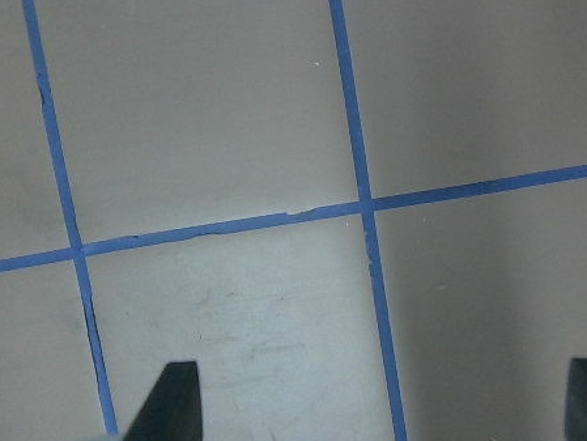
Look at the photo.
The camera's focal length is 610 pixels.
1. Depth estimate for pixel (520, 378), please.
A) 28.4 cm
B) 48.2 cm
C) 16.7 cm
B
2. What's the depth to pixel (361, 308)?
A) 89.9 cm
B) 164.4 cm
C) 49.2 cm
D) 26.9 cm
C
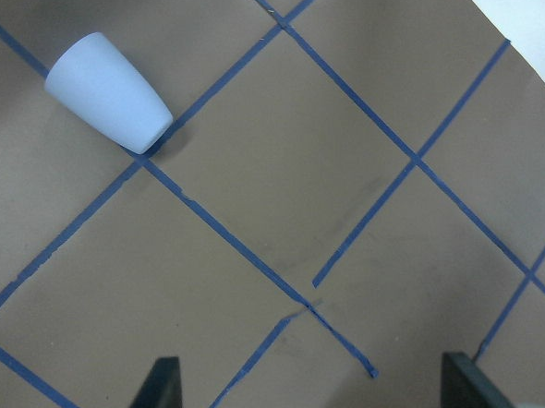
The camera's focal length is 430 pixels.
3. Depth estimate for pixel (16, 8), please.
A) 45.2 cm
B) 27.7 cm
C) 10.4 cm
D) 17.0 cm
A
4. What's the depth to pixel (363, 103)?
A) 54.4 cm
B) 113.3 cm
A
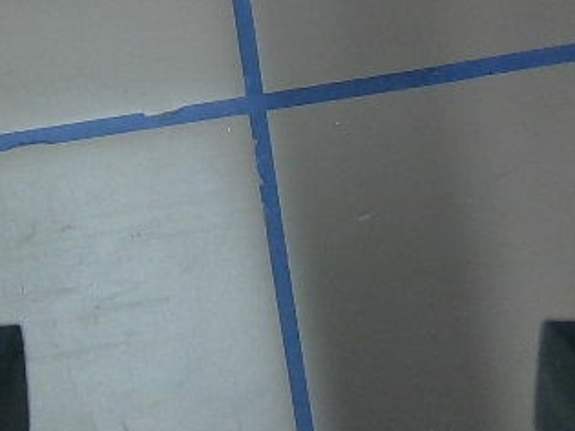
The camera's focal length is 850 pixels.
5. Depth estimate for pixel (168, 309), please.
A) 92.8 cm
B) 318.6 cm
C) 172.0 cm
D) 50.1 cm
D
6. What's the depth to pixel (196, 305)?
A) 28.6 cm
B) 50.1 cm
B
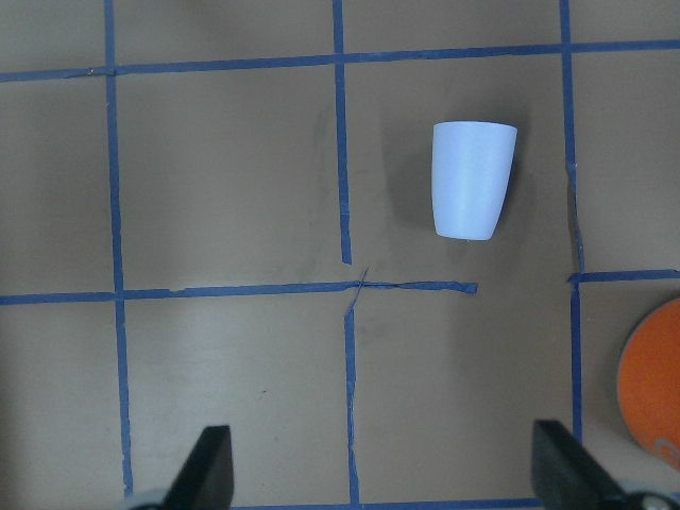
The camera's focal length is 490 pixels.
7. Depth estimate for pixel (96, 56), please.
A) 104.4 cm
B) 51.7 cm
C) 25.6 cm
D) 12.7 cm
B
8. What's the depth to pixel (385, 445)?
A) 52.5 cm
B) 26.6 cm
A
